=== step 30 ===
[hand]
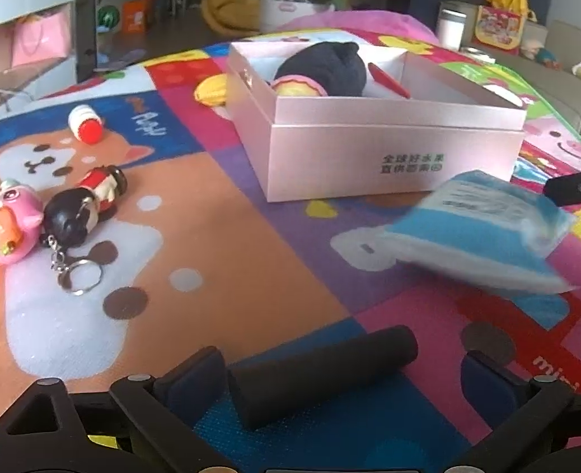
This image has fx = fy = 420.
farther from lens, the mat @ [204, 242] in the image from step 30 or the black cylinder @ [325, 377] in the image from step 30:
The mat
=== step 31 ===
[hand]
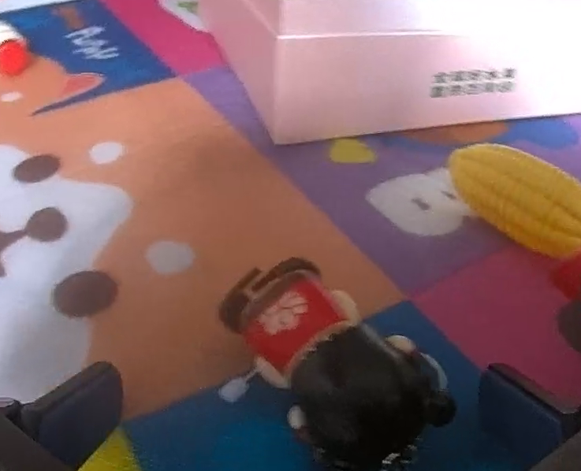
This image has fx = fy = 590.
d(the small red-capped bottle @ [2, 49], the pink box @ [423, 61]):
0.24 meters
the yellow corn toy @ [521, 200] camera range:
0.21 meters
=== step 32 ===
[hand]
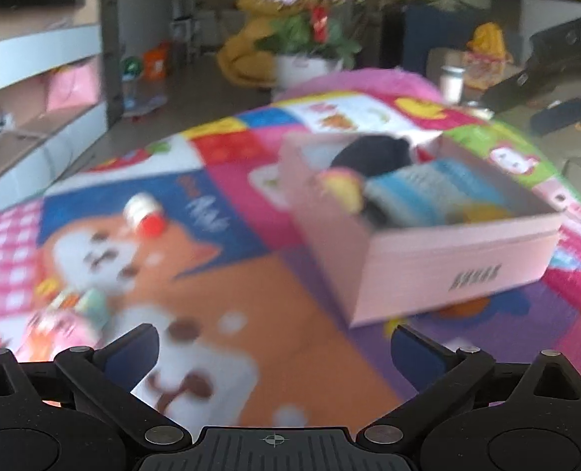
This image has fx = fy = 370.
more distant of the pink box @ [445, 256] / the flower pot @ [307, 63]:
The flower pot
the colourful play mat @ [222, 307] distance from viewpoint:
0.25 meters
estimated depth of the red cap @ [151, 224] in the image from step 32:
0.30 meters
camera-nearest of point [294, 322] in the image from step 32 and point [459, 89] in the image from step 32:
Point [294, 322] in the image from step 32
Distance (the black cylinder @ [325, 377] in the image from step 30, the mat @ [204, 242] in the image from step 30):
0.11 meters
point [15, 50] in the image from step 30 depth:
1.70 meters
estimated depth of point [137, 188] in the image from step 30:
0.27 meters
